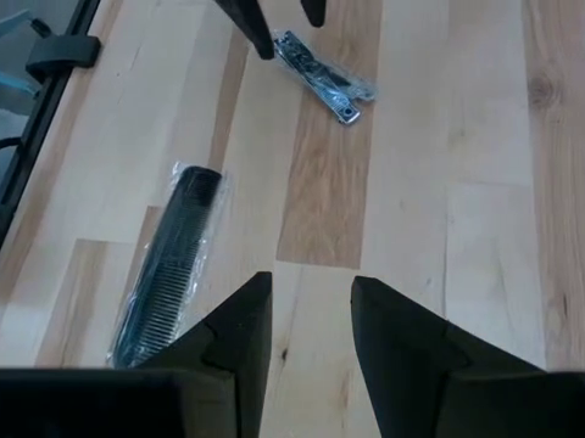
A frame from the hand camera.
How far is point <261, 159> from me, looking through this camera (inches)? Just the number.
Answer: 9.7
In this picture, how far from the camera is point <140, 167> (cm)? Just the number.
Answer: 25.8
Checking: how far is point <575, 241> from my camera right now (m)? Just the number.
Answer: 0.204
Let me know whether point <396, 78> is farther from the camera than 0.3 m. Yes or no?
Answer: no
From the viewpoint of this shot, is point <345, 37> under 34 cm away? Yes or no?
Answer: yes
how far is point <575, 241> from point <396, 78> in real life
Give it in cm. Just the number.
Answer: 13.7
